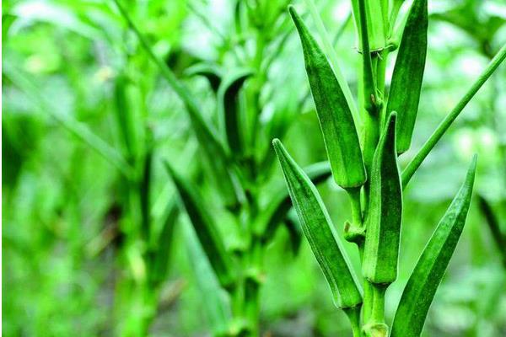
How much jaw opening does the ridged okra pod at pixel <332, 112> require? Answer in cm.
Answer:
2.0 cm
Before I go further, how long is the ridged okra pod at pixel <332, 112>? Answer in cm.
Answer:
12.5 cm
